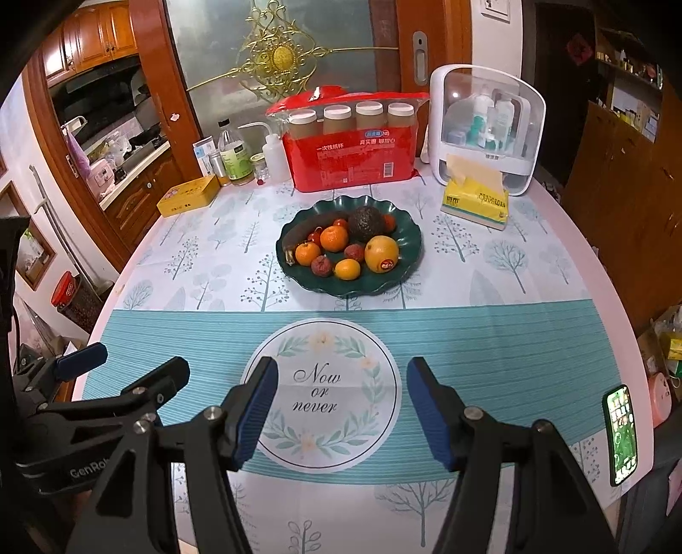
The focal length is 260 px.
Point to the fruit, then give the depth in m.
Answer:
(356, 252), 0.386 m

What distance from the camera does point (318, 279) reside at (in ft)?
1.277

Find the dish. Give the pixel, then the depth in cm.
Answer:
[408,264], 37.1 cm

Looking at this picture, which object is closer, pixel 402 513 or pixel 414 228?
pixel 402 513

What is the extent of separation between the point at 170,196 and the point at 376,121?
59.2 centimetres

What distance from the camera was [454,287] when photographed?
1.206ft

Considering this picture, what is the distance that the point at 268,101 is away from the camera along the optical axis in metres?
0.558

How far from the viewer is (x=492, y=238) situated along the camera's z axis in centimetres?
42.2

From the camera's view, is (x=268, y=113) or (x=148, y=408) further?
(x=268, y=113)

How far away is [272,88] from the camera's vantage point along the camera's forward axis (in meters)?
0.522

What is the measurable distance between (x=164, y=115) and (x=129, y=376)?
72.9 centimetres

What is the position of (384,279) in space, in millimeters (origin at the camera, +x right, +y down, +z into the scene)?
(61, -19, 372)

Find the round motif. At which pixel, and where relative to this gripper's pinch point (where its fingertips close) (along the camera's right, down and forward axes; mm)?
[319, 443], offset (-26, 133, 128)

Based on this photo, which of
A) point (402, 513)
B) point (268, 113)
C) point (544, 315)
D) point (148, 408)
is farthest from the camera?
point (268, 113)

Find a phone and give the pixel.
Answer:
[619, 435]

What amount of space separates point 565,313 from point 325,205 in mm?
481

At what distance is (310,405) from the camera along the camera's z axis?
0.941 feet

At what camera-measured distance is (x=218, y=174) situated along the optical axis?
2.080 ft

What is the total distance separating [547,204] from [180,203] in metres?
0.973

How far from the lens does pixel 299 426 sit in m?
0.271

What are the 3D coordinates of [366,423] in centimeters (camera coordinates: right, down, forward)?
(2.8, 14.7, 26.7)
